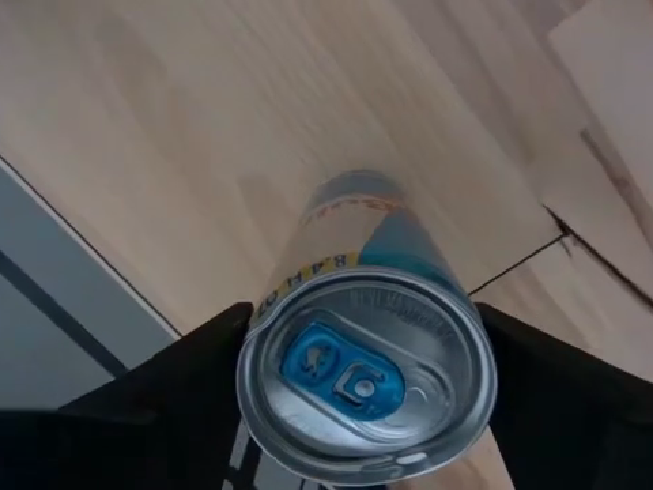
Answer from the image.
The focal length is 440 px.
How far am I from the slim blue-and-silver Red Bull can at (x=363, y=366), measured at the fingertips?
0.8 inches.
